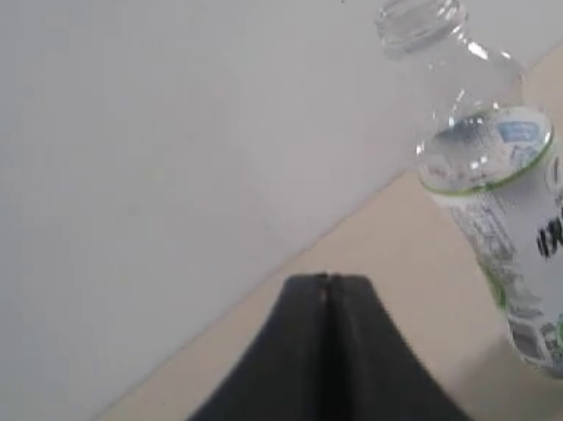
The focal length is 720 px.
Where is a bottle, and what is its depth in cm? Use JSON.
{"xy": [488, 164], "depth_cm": 33.2}
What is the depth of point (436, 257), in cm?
52.7
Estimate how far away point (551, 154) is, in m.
0.332
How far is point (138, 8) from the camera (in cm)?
50.5
